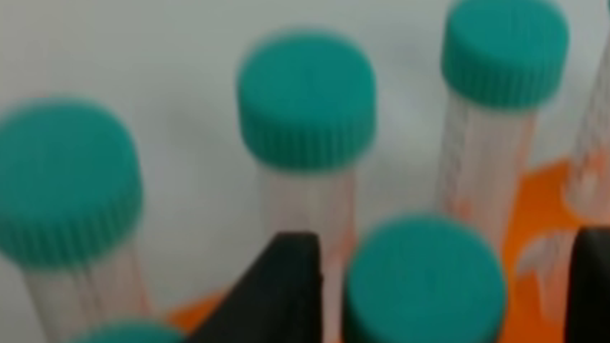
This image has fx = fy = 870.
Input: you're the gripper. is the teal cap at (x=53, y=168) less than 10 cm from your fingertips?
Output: Yes.
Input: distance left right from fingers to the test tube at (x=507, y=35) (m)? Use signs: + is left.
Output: -0.011
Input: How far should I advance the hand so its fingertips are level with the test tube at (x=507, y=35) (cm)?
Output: 3.5
